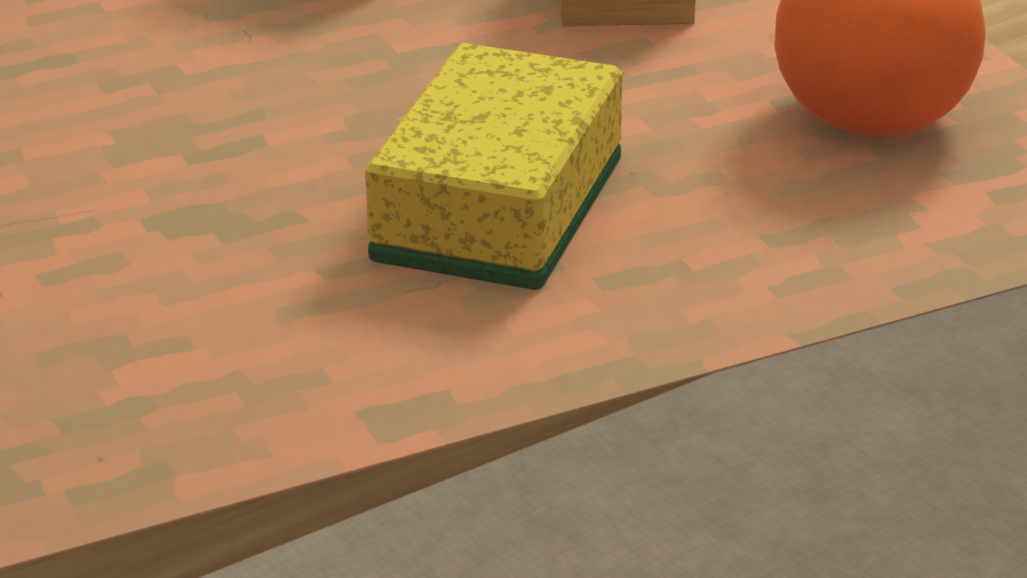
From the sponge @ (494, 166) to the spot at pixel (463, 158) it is 0.01 m.
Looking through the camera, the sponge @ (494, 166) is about 0.82 m away.
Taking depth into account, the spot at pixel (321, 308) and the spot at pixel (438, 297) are 0.04 m apart.
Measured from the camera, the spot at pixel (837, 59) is 0.87 m away.
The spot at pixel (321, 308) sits 0.82 m from the camera.
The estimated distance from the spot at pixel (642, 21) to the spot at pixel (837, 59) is 0.12 m.
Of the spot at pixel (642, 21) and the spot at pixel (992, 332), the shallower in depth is the spot at pixel (642, 21).
